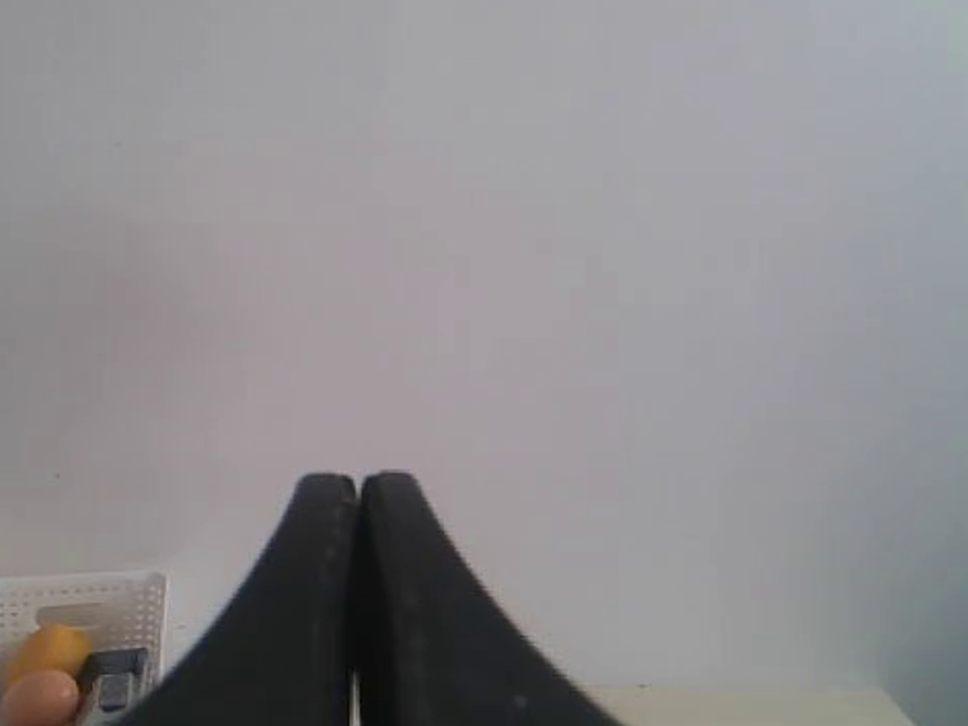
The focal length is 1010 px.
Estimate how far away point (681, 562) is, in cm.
77.1
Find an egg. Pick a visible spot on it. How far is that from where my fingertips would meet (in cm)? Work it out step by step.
Where the fingertips would meet: pixel (363, 549), depth ≈ 12.0 cm
Egg: pixel (42, 700), depth ≈ 68.5 cm
Forward = object depth - fingertip depth = 68.5 - 12.0 = 56.5 cm
Right of the fingertips ≈ -20.8 cm
Down from the fingertips ≈ 25.8 cm
Straight-line distance = √(forward² + right² + down²) = √(56.5² + (-20.8)² + 25.8²) = 65.5 cm
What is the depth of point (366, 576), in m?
0.097
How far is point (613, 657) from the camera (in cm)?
78.7
